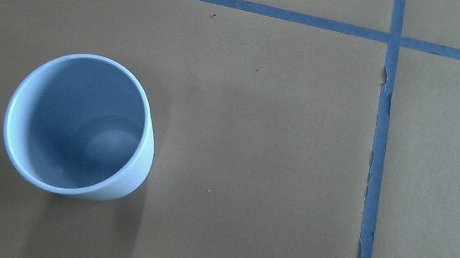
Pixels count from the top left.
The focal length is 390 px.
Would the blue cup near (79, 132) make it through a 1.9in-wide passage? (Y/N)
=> N
